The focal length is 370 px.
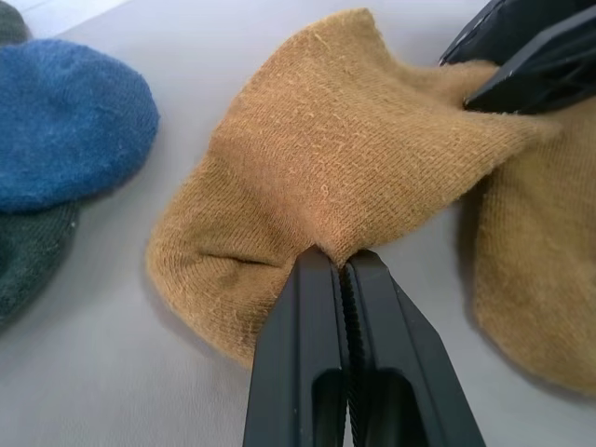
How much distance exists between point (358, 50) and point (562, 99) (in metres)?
0.065

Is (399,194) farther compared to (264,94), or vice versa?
(264,94)

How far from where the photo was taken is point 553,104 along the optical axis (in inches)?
4.51

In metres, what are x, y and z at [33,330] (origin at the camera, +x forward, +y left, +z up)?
(0.102, 0.073, -0.029)

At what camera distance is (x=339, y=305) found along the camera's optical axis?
70 mm

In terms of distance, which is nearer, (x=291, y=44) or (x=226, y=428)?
(x=226, y=428)

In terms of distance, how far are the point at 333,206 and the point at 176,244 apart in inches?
1.77

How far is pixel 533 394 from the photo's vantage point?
0.089 m

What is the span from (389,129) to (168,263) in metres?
0.069

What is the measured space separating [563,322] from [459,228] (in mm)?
35

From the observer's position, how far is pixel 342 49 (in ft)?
0.377

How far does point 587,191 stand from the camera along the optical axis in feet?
0.369

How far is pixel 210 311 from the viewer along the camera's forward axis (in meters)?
0.092

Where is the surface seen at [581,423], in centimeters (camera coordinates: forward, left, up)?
(8.6, -6.8, -4.7)

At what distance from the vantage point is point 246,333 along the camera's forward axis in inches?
3.53

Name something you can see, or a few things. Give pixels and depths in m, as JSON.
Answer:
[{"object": "mustard sock", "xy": [345, 158], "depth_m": 0.092}]

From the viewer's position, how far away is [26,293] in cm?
9.8
